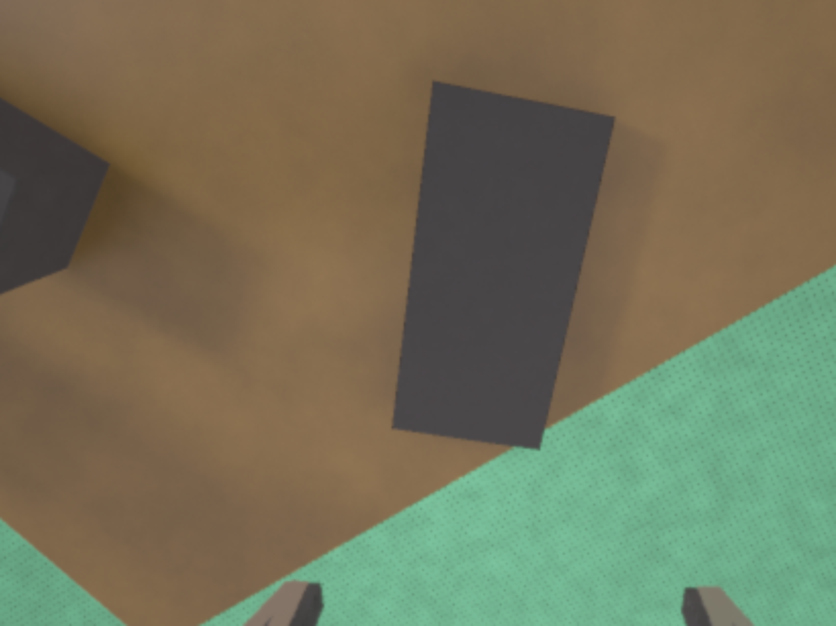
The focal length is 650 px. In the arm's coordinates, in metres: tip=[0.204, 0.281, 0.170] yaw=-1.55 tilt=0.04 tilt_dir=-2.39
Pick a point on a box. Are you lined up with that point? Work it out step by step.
Box: pixel (496, 262)
Spot straight below the gripper: (496, 276)
Offset right in the picture ≈ -0.001 m
Offset up in the picture ≈ 0.007 m
Picture right, in the arm's axes = (cos(yaw), sin(yaw)) = (cos(-1.55), sin(-1.55)) = (0.021, -1.000)
Picture up, in the arm's axes = (-sin(yaw), cos(yaw)) = (1.000, 0.021)
Move = offset right × picture right + offset up × picture up = -0.001 × (0.021, -1.000) + 0.007 × (1.000, 0.021) = (0.007, 0.001) m
Goal = tip + move = (0.204, 0.281) + (0.007, 0.001) = (0.211, 0.282) m
Distance to move = √(0.007² + 0.001²) = 0.007 m
Lined up (within 0.02 m)? 0.007 < 0.02, so yes
